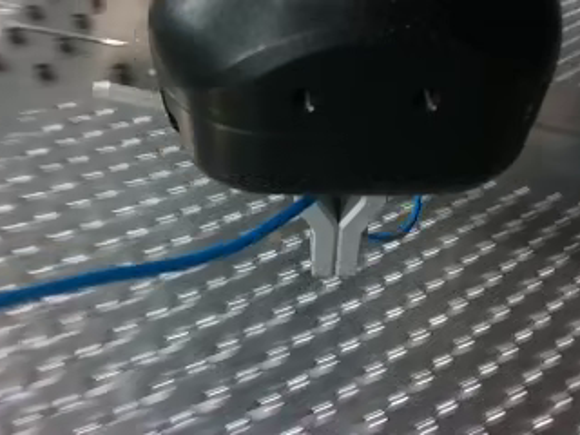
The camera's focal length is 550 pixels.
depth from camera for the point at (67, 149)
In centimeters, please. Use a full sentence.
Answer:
The point at (67, 149) has a depth from the camera of 27.9 centimeters.
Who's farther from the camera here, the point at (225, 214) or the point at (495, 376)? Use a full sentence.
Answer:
For the point at (225, 214) versus the point at (495, 376), the deeper object is the point at (225, 214).
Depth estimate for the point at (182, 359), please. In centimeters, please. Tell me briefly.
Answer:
The depth of the point at (182, 359) is 20.9 centimeters.
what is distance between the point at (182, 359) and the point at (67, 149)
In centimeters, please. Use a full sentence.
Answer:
The 3D distance between the point at (182, 359) and the point at (67, 149) comes to 13.2 centimeters.
